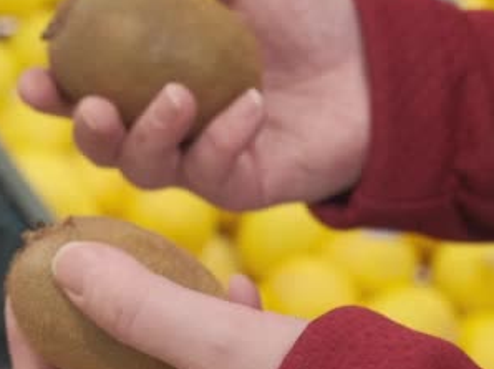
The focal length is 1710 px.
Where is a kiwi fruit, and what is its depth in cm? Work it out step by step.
Location: (150, 45)
Edge pixels: (47, 27), (261, 63)
Span in pixels = sqrt((261 - 47)^2 + (63 - 27)^2) = 217 px
Physical span ≈ 8.2 cm
Distance = focal length * physical span / span in pixels = 1710 * 8.2 / 217 = 64.6 cm
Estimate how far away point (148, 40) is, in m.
0.641
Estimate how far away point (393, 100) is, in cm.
70.0
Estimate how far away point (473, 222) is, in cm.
72.1
